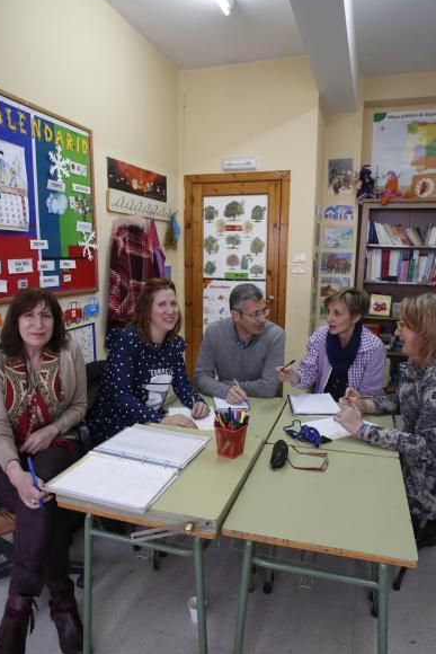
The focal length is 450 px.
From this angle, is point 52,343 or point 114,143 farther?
point 114,143

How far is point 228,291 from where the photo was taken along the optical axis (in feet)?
14.4

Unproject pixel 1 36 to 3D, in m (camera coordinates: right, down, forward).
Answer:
(-1.08, -1.45, 2.35)

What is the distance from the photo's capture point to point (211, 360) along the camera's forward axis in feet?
8.36

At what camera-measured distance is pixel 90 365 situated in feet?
7.95

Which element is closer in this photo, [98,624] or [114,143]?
[98,624]

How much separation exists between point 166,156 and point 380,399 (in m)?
3.06

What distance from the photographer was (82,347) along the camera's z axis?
306cm

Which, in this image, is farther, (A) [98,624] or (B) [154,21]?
(B) [154,21]

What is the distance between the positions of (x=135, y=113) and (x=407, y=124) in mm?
2572

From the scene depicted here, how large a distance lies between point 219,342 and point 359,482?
1.28 meters

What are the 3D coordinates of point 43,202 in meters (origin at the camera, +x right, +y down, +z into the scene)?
(-1.01, -0.72, 2.66)

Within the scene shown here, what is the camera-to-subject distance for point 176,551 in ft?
4.27

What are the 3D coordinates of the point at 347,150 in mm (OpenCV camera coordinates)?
(1237, -1674, 4326)

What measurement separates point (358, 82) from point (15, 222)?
3331 mm

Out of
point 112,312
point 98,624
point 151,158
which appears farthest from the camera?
point 151,158

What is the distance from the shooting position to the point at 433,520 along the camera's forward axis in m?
1.92

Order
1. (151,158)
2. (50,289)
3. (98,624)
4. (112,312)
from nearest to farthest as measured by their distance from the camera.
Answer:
(98,624), (50,289), (112,312), (151,158)

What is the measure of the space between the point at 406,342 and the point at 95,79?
2.65 m

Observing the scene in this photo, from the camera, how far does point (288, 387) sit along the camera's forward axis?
4.38m

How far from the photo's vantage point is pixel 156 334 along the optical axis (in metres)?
2.14

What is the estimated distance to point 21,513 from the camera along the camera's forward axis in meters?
1.55

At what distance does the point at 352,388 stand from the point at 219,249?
8.14 feet
